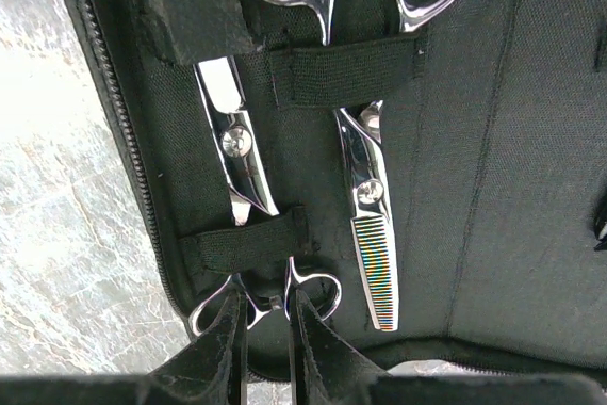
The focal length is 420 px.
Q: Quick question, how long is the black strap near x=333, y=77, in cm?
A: Approx. 3.8 centimetres
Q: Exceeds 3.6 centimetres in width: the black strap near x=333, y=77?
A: No
